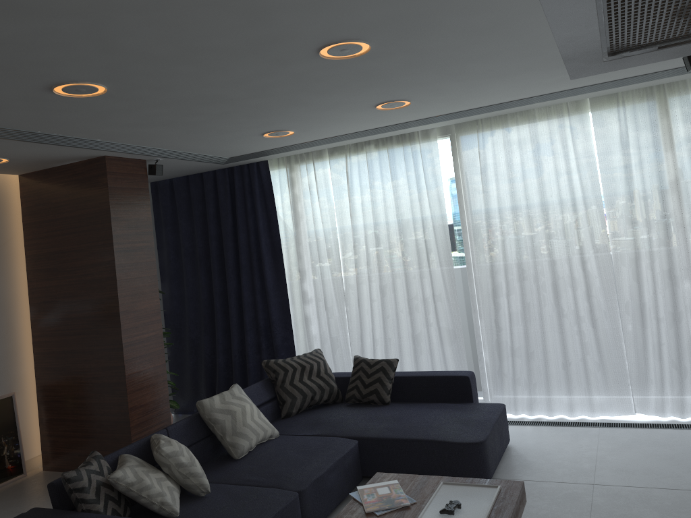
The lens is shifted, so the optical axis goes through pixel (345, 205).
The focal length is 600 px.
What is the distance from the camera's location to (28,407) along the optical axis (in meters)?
5.17

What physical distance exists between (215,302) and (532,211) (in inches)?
132

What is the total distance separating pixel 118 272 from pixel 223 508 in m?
2.27

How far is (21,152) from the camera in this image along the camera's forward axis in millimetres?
4314

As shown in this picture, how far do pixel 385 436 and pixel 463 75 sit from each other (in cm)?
242

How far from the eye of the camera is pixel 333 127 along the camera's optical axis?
15.6ft

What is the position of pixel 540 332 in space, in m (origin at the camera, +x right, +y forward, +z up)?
(1.62, 4.96, -1.05)

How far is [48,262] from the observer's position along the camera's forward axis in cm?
507

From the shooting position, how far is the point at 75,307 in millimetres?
4932

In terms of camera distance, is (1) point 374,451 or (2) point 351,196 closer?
(1) point 374,451

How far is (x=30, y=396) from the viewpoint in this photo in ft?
17.1

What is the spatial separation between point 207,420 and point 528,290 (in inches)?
109

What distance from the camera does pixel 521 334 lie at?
199 inches

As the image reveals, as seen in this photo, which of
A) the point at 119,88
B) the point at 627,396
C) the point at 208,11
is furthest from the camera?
the point at 627,396

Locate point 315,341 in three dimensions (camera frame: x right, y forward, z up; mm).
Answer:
(-299, 5927, -1351)

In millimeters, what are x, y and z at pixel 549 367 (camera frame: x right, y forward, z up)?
(1684, 4917, -1338)

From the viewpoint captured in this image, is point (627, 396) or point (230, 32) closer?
point (230, 32)

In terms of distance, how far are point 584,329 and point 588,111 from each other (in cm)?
177

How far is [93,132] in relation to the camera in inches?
156

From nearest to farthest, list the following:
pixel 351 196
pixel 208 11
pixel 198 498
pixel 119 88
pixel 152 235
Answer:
pixel 208 11 < pixel 119 88 < pixel 198 498 < pixel 152 235 < pixel 351 196

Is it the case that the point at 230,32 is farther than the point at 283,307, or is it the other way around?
the point at 283,307

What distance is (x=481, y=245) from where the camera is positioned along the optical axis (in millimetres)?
5195

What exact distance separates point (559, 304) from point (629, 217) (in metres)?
0.88
